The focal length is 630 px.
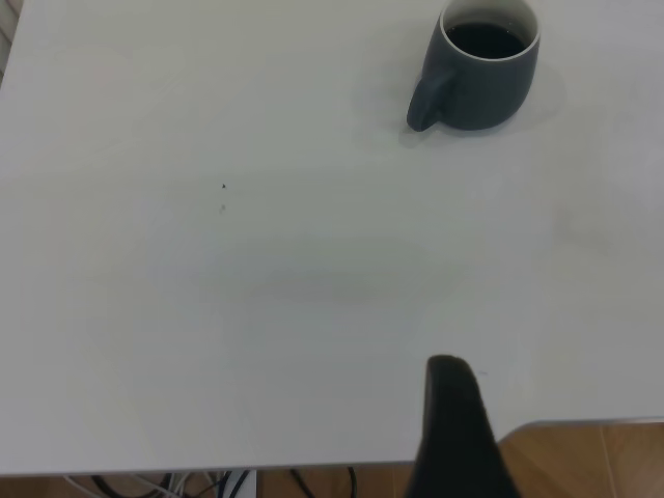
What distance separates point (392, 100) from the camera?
1.911 ft

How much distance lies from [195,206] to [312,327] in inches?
5.84

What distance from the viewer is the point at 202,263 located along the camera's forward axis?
0.515m

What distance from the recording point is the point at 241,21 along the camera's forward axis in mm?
629

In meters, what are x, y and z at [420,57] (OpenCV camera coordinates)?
(0.077, -0.189, 0.603)

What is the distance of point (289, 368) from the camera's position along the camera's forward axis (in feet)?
1.557

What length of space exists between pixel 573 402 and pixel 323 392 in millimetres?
180

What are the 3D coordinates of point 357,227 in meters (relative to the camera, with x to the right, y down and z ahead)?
(0.015, -0.024, 0.526)

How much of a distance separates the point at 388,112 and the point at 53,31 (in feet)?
1.117

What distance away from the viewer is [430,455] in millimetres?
90

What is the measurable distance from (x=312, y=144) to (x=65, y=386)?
279 mm

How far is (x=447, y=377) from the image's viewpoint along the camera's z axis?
11.4 cm

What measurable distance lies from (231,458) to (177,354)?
89mm

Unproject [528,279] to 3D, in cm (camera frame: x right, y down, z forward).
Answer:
(14.9, 1.8, 50.1)

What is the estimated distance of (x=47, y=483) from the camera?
1308 millimetres

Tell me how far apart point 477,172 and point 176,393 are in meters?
0.304

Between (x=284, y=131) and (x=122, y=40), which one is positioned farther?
(x=122, y=40)

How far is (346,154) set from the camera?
1.832 ft

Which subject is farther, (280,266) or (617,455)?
(617,455)

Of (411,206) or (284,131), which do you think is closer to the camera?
(411,206)

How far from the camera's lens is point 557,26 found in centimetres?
61.6

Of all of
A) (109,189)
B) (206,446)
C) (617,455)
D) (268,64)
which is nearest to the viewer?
(206,446)

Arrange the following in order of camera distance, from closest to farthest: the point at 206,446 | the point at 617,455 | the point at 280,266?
the point at 206,446
the point at 280,266
the point at 617,455
